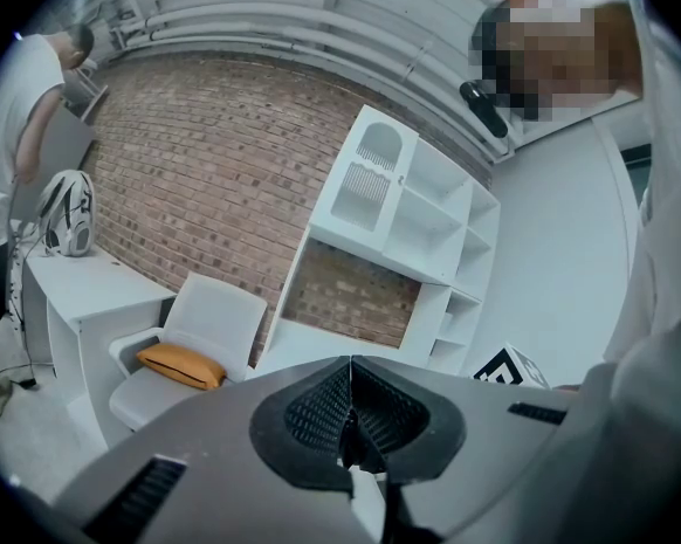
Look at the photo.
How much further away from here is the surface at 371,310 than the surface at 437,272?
0.141 m
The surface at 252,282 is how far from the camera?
0.838 m
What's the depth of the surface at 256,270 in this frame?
0.843 m
